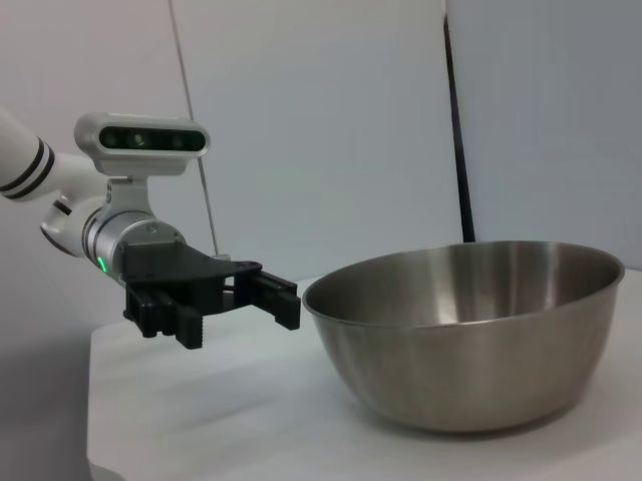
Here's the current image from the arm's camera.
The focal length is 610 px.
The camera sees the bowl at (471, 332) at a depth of 0.367 m.
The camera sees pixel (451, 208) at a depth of 1.000 m.
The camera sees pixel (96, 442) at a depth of 0.503 m.
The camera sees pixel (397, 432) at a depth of 0.447 m.
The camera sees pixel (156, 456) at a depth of 0.464 m.
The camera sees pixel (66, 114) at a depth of 0.765 m.
